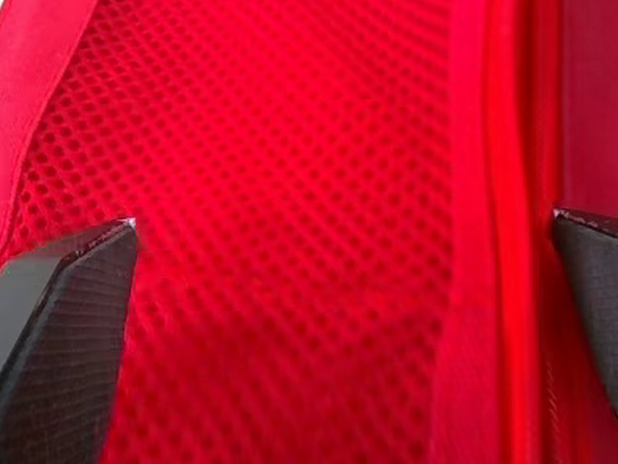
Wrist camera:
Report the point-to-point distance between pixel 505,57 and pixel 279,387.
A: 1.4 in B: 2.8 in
B: 2.8 in
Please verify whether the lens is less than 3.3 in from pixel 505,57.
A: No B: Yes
A: No
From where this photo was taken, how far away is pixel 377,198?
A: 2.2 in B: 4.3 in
B: 4.3 in
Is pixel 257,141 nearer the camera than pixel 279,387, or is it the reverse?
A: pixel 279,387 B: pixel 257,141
A: pixel 279,387
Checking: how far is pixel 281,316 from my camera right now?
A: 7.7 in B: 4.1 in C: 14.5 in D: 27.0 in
B: 4.1 in
